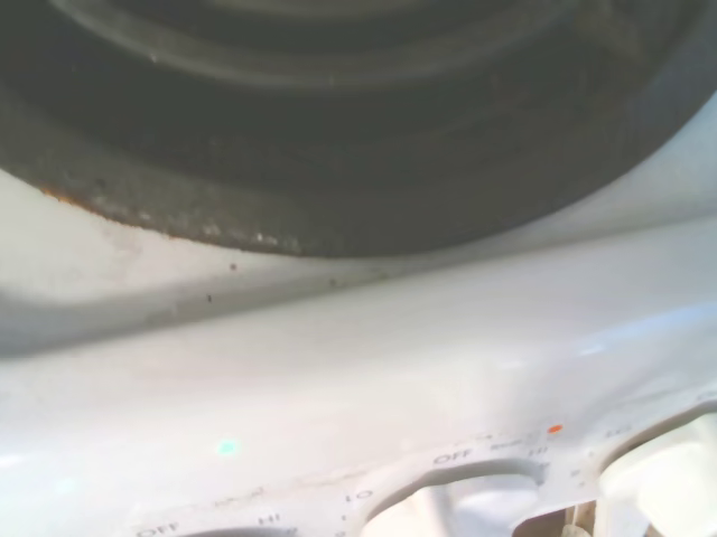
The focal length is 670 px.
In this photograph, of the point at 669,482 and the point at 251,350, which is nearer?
the point at 251,350

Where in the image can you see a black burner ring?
(336, 134)

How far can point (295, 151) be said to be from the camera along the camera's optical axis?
145mm

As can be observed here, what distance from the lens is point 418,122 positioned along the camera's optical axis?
15.0 centimetres

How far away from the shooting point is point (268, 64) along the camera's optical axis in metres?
0.147

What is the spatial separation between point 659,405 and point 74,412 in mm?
135

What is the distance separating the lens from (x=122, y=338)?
5.09 inches

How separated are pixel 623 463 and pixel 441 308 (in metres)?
0.086

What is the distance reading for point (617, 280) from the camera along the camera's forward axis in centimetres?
14.2

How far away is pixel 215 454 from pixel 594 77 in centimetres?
11.7

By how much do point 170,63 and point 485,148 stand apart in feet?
0.231

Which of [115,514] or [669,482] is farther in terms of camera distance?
[669,482]

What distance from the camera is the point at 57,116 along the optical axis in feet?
0.454

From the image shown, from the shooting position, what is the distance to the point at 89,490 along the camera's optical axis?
129 mm

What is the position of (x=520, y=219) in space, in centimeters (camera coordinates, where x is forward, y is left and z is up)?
(14.5, -3.3, 1.1)

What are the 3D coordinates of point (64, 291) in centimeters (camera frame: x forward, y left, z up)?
(14.0, 6.3, -0.4)

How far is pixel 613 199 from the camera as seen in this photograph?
0.154 metres
